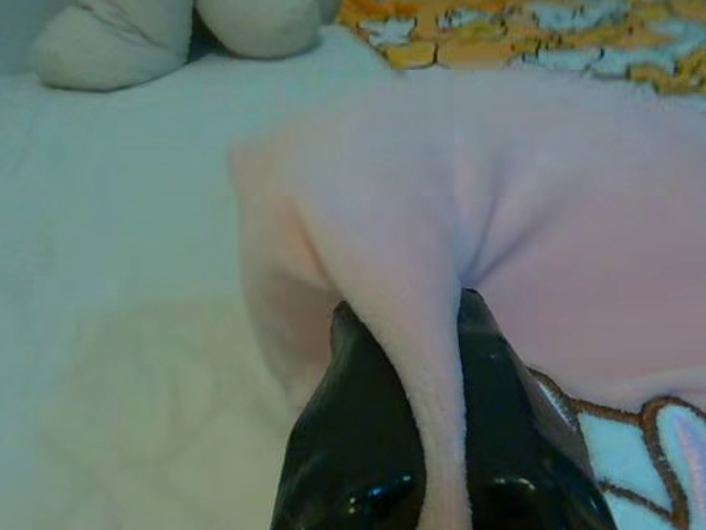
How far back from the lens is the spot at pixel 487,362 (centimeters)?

6.5

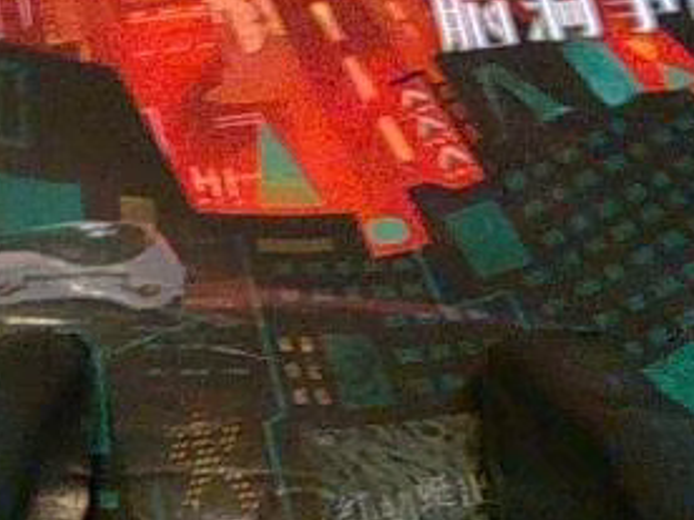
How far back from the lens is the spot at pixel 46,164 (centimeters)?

11.1

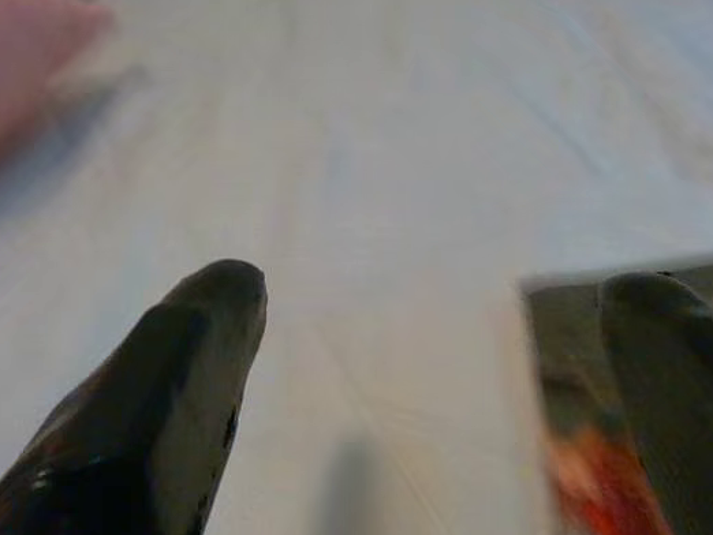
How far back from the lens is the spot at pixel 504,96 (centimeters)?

26.8

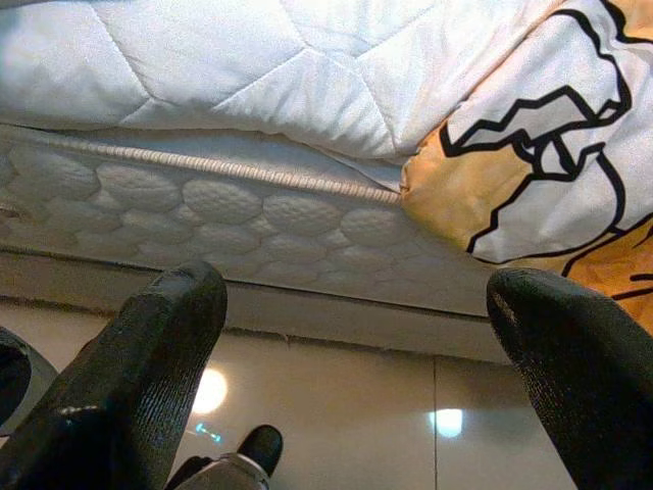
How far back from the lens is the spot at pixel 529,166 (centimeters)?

28.2

